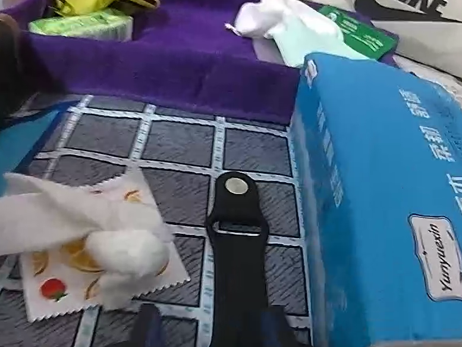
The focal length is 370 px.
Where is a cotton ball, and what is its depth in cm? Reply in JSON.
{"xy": [136, 253], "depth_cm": 12.3}
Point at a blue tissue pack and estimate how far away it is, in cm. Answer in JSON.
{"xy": [436, 293], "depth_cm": 7.8}
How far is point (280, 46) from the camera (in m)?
0.247
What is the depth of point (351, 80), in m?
0.148
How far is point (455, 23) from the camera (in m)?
0.307
